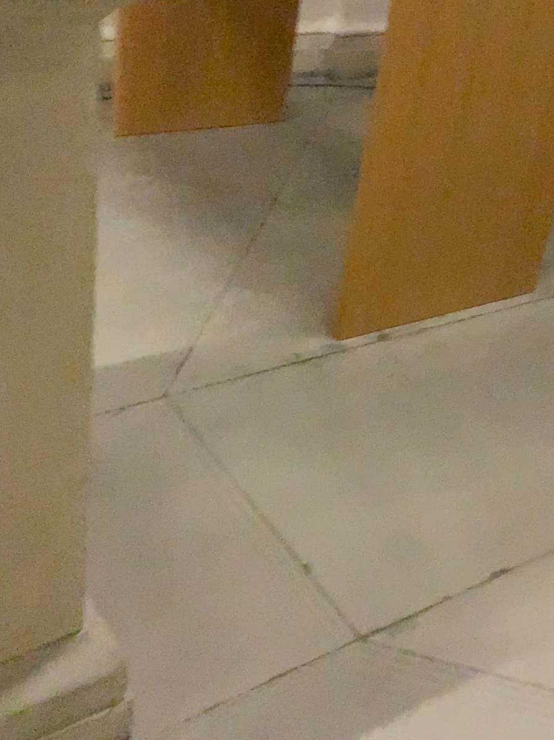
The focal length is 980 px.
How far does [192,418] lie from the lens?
2.41 m

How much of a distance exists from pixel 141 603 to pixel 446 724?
0.61 metres

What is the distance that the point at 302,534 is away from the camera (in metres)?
2.14

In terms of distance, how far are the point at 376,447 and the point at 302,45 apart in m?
2.88

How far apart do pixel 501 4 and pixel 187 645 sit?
5.65 ft

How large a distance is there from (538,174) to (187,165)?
141cm

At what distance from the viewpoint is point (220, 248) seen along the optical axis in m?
3.16

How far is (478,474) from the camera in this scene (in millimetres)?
2372

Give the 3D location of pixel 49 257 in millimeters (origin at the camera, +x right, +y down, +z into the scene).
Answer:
(-270, -134, 1172)

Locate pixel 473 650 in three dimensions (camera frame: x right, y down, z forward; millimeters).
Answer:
(383, 542, 1931)

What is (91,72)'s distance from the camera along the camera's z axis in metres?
1.07

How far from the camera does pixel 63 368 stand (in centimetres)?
127

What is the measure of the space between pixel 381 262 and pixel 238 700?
135 cm

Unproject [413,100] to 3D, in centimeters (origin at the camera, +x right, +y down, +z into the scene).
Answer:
(35, -69, 245)

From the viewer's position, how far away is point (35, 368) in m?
1.25

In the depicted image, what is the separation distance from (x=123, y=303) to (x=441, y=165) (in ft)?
3.20

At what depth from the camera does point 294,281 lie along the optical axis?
306 centimetres

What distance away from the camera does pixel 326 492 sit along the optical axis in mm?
2253
